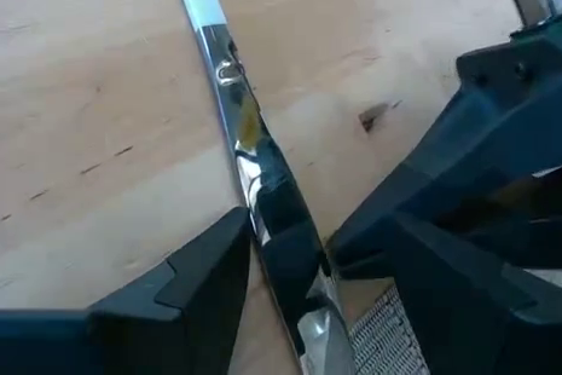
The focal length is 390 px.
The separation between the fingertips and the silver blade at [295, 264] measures 0.01 m.
